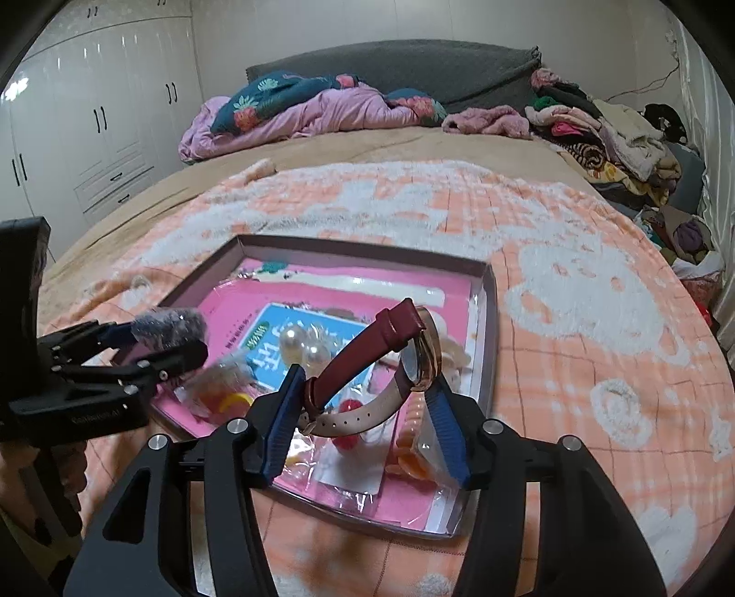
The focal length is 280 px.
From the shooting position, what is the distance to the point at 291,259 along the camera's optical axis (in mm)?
326

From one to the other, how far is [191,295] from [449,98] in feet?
6.102

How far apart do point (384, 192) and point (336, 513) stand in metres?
0.491

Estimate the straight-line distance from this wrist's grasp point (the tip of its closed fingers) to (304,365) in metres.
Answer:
0.079

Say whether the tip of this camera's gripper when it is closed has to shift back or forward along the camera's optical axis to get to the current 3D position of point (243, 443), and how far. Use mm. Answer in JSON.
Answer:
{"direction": "back", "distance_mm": 61}

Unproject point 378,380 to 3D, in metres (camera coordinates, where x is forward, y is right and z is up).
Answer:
(0.203, 0.010, -0.058)

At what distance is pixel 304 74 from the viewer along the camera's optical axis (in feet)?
5.024

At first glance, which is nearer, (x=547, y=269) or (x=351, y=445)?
(x=351, y=445)

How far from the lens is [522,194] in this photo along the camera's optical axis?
46.3cm

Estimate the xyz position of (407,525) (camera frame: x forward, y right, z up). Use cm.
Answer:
(12.4, 2.5, -12.9)

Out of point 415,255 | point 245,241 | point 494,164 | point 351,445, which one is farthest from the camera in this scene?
point 494,164

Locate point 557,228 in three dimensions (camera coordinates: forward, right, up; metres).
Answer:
(0.363, 0.308, 0.117)

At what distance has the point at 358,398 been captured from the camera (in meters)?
0.192

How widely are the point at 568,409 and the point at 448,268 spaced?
0.557 feet

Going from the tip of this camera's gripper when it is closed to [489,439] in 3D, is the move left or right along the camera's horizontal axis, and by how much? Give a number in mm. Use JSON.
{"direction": "right", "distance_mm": 34}

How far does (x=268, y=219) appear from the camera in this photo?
0.431 metres

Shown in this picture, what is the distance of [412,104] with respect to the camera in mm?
1124

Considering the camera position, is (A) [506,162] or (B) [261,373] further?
(A) [506,162]

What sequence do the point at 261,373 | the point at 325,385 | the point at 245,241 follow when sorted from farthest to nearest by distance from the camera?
the point at 245,241 > the point at 261,373 > the point at 325,385

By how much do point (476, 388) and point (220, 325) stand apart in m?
0.242

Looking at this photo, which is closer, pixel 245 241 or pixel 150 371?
pixel 150 371

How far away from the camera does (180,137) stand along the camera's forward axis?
1.875 m

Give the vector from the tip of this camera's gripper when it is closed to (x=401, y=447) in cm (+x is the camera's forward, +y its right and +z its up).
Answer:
(2.0, 2.0, -4.9)

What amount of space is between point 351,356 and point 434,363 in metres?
0.030

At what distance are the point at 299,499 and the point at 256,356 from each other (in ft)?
0.455

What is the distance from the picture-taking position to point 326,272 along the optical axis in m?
0.308

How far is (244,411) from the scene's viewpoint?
180 millimetres
